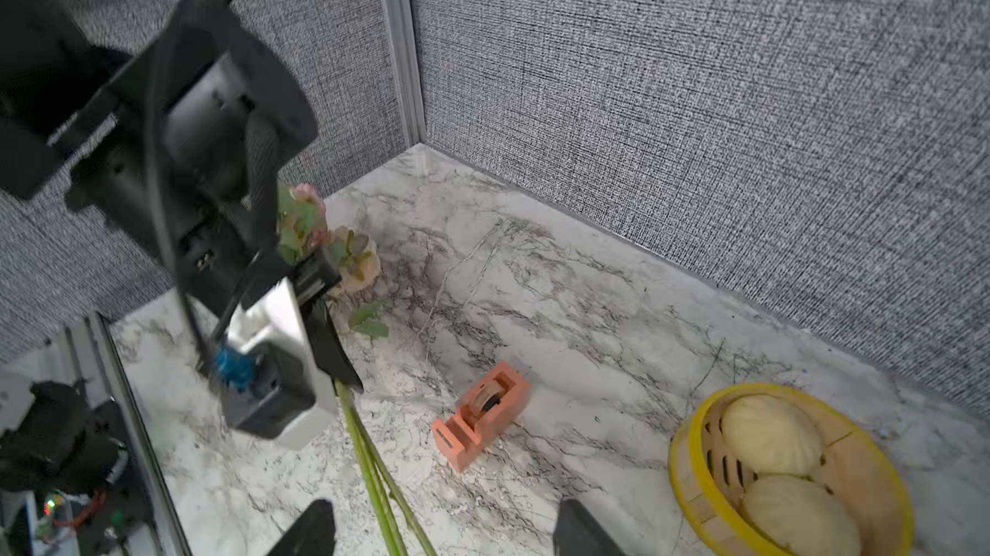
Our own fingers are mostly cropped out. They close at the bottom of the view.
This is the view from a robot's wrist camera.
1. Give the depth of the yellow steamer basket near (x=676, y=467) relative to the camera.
~391 millimetres.
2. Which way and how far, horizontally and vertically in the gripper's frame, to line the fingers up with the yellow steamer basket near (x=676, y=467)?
Right by 240 millimetres, down by 223 millimetres.
